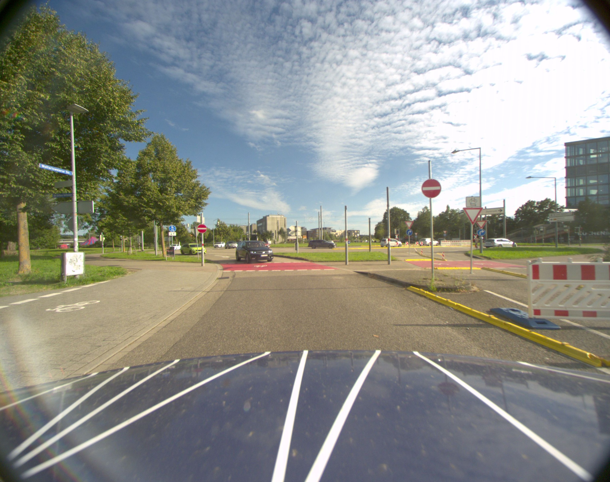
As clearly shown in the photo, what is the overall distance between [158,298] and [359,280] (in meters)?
7.06

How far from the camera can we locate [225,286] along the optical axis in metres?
8.39

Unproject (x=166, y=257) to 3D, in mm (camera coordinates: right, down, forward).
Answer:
(-13748, 1379, 21080)

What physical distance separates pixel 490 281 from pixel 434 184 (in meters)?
4.60

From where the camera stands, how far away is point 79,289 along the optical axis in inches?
315

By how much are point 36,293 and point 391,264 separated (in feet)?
52.4

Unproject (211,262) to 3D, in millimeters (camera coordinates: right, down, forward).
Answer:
(-7849, 1546, 17756)

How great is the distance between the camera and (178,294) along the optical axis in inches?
278

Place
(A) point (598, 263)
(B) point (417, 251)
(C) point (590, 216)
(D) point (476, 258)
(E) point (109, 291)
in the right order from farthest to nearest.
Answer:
(C) point (590, 216) → (B) point (417, 251) → (D) point (476, 258) → (A) point (598, 263) → (E) point (109, 291)

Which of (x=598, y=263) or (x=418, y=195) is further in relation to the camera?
(x=598, y=263)

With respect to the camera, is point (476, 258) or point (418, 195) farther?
point (476, 258)

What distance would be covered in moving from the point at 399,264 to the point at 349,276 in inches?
208

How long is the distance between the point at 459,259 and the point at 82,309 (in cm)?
2095

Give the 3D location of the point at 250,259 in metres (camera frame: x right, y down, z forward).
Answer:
(-3.96, 1.16, 15.20)

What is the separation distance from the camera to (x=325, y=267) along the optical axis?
42.7 ft

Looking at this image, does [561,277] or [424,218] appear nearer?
[561,277]

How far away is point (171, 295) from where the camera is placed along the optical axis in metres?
6.97

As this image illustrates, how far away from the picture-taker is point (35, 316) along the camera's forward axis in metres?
5.06

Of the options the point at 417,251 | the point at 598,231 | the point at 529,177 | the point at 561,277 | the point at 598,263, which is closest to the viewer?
the point at 561,277

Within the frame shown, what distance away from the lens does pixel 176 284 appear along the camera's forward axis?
8.72m

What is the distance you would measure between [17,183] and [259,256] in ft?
36.1

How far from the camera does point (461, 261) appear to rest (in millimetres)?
14920

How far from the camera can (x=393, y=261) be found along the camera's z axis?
14814mm
